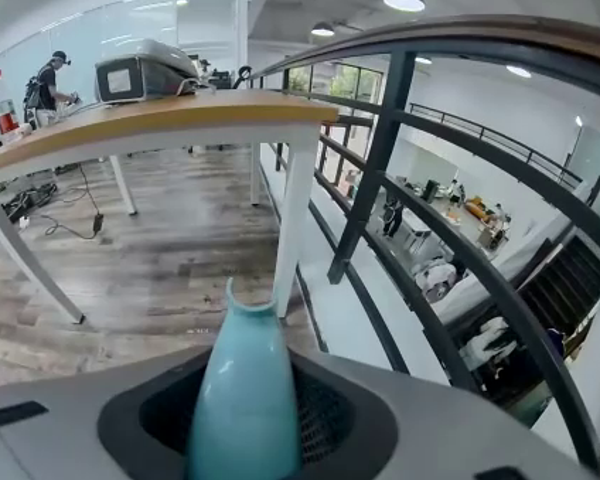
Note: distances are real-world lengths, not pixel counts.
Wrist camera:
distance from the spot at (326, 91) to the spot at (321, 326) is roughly 6736 mm
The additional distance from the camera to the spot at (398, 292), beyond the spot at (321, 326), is 162 mm.
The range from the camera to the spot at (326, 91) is 5615 mm.
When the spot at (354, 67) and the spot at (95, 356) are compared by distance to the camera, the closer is the spot at (95, 356).
